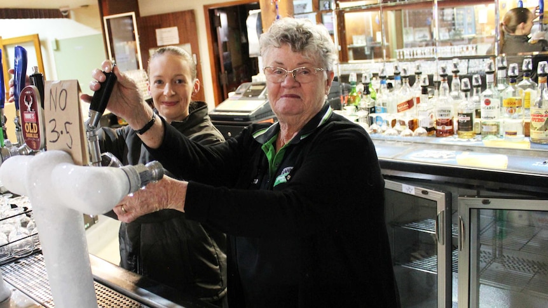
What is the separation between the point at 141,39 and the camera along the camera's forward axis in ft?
26.2

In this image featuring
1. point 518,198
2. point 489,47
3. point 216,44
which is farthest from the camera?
point 216,44

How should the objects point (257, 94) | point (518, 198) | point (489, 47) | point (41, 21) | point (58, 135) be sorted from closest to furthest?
1. point (58, 135)
2. point (518, 198)
3. point (489, 47)
4. point (257, 94)
5. point (41, 21)

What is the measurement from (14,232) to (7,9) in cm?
764

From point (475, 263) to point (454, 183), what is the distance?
364 mm

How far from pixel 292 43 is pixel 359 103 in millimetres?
1963

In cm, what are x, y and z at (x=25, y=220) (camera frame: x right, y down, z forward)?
(-74, 20, 151)

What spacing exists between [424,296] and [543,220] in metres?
0.73

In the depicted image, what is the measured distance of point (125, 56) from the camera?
26.0 feet

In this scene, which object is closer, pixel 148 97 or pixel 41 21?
pixel 148 97

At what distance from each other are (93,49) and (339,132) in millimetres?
8183

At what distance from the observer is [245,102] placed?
12.5 feet

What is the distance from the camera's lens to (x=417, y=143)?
278cm

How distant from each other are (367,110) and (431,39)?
1.95 meters

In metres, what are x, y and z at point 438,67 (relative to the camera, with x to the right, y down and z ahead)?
(0.97, -0.51, 2.99)

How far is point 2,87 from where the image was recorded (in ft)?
4.11

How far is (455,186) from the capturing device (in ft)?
7.54

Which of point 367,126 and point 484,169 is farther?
point 367,126

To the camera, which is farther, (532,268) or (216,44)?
(216,44)

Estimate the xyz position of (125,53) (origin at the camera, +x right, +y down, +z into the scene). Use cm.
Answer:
(-232, -157, 789)

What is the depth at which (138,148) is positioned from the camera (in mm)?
1915

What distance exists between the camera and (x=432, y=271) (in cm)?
260

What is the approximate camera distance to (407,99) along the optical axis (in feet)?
9.93
